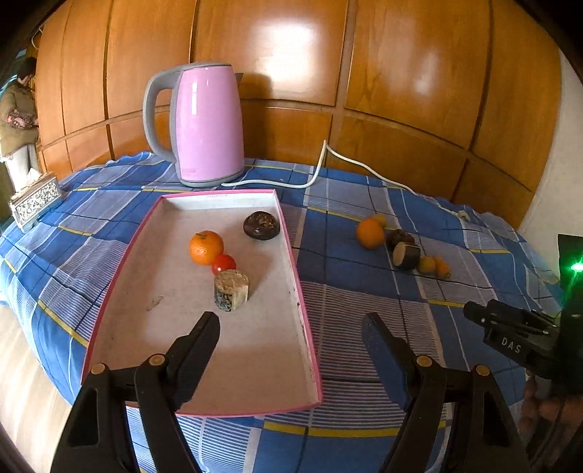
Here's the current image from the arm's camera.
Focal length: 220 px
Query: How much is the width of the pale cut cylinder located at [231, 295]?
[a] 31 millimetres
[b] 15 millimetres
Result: a
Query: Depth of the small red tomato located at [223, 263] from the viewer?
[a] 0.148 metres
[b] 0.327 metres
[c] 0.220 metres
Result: c
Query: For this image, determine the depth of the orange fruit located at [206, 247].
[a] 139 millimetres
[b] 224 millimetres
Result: b
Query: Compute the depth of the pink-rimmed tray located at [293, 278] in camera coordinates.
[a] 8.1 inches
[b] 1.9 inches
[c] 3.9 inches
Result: a
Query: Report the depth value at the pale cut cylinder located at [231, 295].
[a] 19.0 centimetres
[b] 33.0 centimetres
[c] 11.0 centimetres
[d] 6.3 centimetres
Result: a
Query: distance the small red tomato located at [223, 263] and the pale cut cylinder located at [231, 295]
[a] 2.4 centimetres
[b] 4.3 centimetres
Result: b
